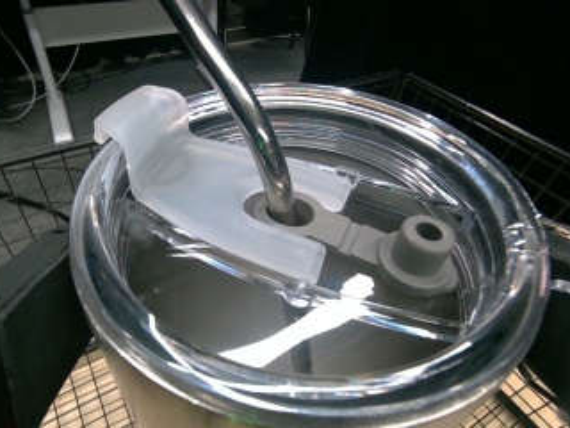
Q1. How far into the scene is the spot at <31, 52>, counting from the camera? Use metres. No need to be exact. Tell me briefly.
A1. Maybe 1.6m.

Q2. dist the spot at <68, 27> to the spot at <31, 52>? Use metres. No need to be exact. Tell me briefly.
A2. My estimate is 0.2m.

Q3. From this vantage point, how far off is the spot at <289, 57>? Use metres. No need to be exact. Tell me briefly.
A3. Somewhere near 2.1m.

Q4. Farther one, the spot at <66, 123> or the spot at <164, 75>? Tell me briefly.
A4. The spot at <164, 75> is further away.

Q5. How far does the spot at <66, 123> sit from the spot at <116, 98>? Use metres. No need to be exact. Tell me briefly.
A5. approx 0.3m

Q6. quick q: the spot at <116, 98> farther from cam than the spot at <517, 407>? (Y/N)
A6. Y

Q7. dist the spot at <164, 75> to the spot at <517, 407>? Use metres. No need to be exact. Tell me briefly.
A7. About 2.0m, straight-line.

